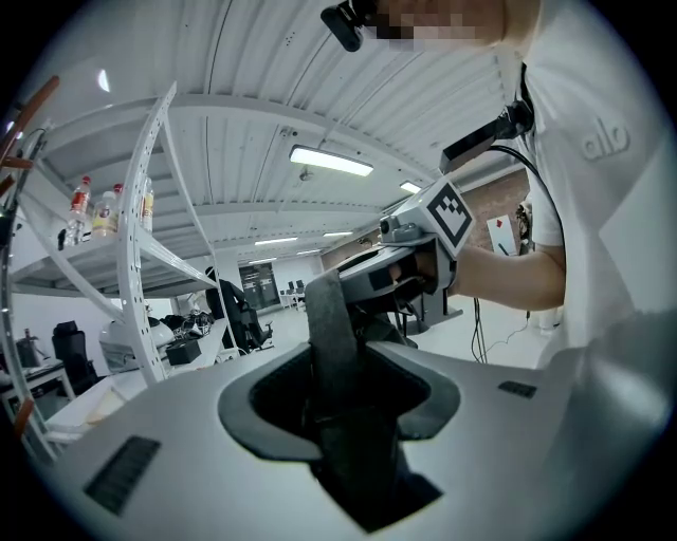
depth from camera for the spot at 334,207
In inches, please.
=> It's 155.0 in away.
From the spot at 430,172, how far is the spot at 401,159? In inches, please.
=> About 53.0 in, straight-line.
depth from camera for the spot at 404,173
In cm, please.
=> Looks like 302.7 cm.
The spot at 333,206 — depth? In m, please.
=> The spot at 333,206 sits about 3.906 m away.
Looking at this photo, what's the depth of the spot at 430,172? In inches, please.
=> Estimated at 123.2 in.
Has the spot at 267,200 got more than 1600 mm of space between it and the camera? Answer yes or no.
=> Yes
